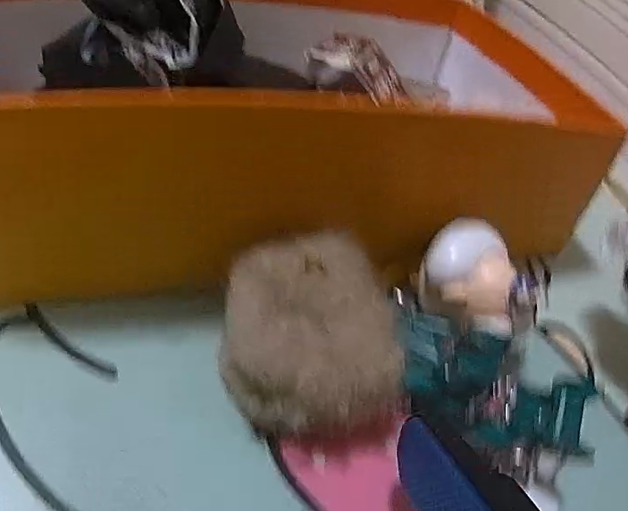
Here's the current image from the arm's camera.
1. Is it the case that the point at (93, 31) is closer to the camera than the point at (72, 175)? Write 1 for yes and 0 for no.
0
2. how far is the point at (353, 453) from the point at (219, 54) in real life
approx. 5.3 inches
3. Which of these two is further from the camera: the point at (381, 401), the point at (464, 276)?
the point at (464, 276)
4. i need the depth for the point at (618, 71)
approx. 31.8 inches
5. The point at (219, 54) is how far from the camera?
approx. 7.1 inches
